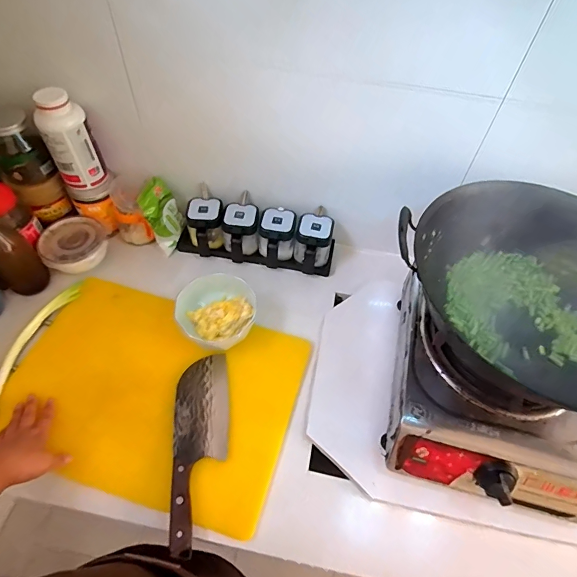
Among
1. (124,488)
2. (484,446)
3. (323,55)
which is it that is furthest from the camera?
(323,55)

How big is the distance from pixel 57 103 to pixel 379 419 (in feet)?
2.480

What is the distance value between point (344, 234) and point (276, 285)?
187 mm

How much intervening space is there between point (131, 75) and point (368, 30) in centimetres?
40.8

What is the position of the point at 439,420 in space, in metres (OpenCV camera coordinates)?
(0.209, 0.183, 0.553)

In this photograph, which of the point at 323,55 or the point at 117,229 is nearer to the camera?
the point at 323,55

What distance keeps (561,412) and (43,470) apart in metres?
0.731

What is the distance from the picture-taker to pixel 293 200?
0.830 meters

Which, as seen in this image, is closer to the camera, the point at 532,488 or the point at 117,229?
the point at 532,488

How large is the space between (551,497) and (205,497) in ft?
1.580

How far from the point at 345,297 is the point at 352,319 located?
5.9cm

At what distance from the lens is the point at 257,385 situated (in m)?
0.685

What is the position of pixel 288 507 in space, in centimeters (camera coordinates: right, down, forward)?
(0.0, 32.5, 59.2)

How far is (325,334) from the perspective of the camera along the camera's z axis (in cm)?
75.5

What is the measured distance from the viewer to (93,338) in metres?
0.727

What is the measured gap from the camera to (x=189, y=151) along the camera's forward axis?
2.660 feet

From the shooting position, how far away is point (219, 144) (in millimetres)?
813

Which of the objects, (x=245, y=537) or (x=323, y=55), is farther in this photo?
(x=323, y=55)

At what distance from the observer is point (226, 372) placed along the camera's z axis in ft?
2.273

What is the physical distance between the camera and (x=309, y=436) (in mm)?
632

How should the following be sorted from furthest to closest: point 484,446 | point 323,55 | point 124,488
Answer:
point 323,55 > point 124,488 > point 484,446

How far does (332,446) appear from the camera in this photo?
2.082ft

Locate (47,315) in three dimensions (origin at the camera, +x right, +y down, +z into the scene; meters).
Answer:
(-0.444, 0.051, 0.735)
